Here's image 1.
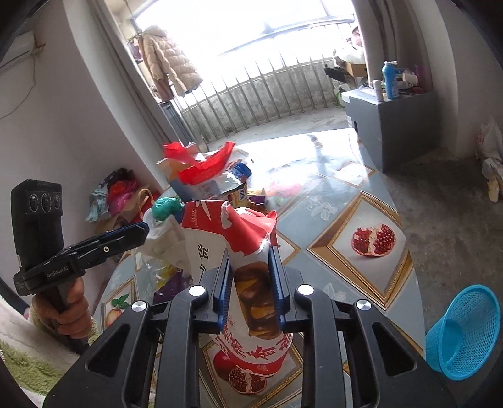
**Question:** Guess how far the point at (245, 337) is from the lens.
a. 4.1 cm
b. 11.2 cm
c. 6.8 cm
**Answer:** b

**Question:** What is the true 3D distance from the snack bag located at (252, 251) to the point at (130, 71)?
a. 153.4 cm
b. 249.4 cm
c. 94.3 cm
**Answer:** a

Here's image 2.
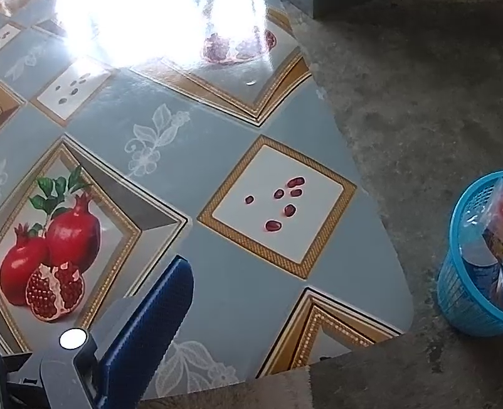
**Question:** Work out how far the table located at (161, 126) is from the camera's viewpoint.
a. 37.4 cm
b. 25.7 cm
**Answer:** b

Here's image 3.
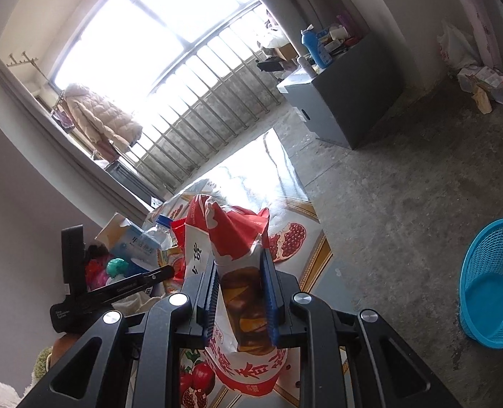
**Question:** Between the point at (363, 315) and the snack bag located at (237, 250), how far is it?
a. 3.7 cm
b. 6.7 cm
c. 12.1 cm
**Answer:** b

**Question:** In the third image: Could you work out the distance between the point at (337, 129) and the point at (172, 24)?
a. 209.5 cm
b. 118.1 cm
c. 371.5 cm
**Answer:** a

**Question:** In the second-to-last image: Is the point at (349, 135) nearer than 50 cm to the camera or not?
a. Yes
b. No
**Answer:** b

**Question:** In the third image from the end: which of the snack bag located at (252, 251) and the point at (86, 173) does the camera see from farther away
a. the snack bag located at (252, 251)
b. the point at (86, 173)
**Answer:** b

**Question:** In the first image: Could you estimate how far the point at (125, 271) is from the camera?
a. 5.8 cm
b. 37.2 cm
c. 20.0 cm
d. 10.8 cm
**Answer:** b

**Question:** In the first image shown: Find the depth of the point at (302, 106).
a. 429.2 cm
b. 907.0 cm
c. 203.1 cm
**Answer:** c

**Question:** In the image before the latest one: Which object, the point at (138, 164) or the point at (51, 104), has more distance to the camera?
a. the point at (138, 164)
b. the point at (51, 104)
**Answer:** b

